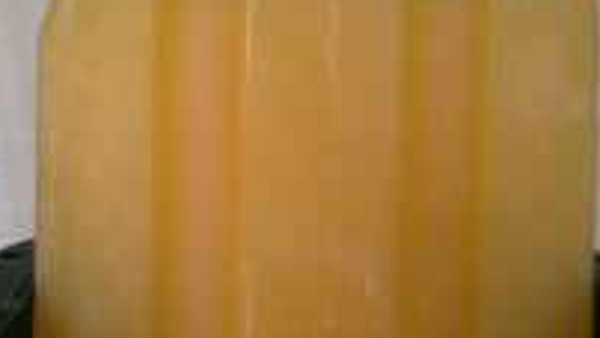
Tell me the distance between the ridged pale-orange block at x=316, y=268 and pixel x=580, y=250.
3.2 centimeters
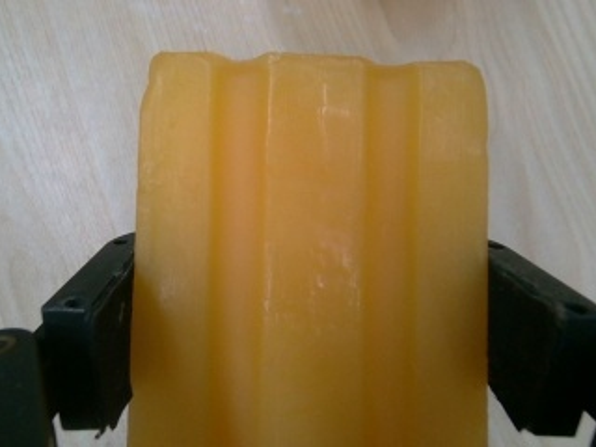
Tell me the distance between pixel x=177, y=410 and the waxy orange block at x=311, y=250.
3.9 centimeters
